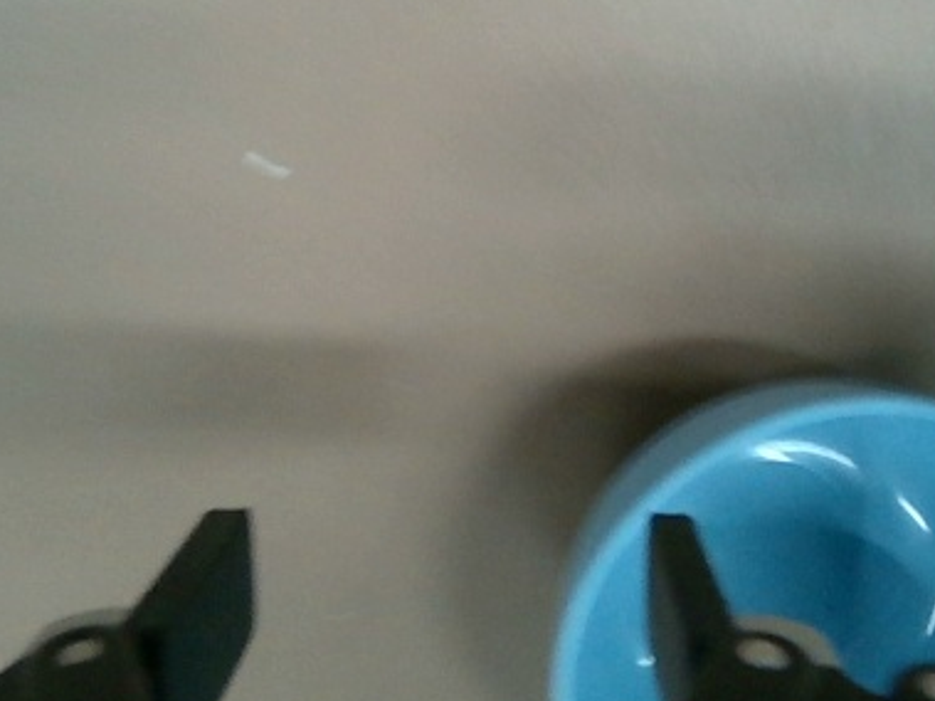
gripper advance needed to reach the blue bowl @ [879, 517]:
0.081m
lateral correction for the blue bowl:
0.107m to the right
